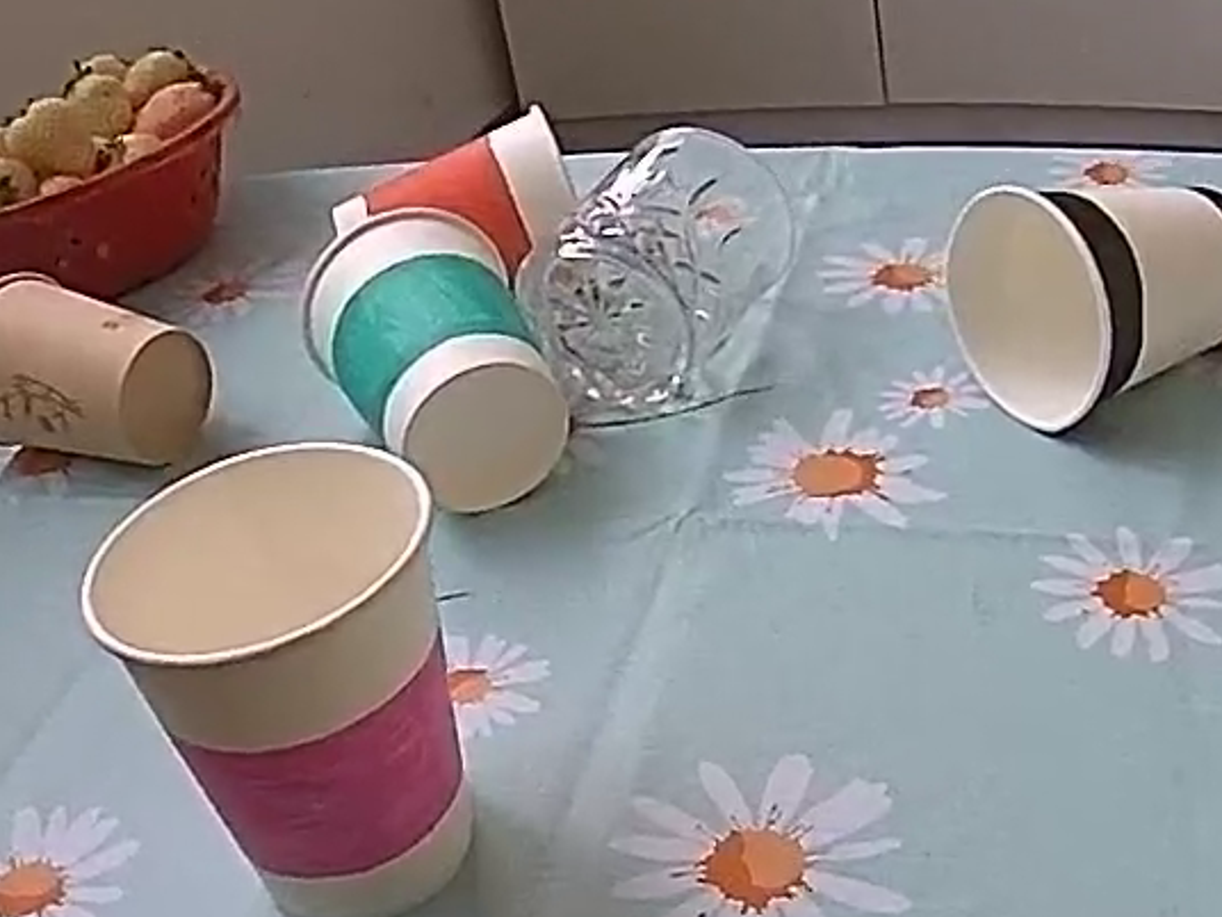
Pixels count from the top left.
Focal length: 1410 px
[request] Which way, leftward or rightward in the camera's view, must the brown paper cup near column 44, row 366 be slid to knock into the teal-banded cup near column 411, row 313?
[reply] rightward
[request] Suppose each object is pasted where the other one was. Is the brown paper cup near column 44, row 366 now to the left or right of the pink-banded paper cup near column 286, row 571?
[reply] right
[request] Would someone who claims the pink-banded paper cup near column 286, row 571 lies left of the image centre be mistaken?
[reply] no
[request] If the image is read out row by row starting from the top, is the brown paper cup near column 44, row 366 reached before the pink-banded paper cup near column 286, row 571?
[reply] yes
